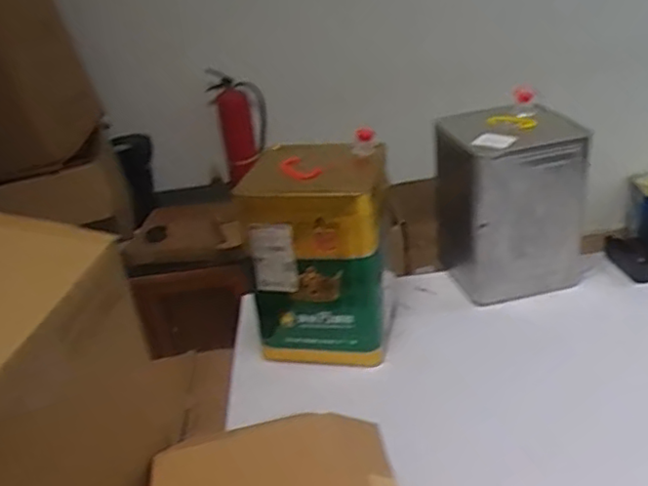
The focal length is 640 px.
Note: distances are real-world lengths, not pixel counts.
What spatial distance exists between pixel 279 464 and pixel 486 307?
24.79 inches

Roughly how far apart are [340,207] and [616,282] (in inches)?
26.19

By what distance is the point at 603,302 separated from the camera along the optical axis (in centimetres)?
128.7

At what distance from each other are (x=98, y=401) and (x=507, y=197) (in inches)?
31.51

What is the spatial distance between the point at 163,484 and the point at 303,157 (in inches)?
22.91

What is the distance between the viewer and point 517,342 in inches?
49.53

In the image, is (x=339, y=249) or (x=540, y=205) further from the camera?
(x=540, y=205)

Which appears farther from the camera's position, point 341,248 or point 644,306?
point 644,306

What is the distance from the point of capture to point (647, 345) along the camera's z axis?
116.7 centimetres

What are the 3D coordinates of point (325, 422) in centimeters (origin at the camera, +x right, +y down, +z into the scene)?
(0.2, 26.3, 94.4)

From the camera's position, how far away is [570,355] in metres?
1.19

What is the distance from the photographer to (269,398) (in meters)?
1.22

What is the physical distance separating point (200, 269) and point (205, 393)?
2.079ft

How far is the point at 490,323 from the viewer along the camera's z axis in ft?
4.29

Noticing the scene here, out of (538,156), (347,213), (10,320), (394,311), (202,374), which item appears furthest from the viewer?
(202,374)

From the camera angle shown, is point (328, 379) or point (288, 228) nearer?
point (288, 228)

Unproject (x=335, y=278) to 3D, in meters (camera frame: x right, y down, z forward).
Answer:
(0.019, 0.061, 1.100)

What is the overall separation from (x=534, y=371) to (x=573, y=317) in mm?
167

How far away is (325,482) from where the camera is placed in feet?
2.77

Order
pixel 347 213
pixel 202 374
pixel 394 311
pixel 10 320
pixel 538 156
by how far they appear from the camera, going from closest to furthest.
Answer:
pixel 10 320
pixel 347 213
pixel 538 156
pixel 394 311
pixel 202 374

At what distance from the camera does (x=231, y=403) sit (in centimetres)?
123.4

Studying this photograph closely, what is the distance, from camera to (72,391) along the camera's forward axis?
2.608ft

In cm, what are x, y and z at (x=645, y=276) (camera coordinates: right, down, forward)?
(68.5, 7.2, 136.7)
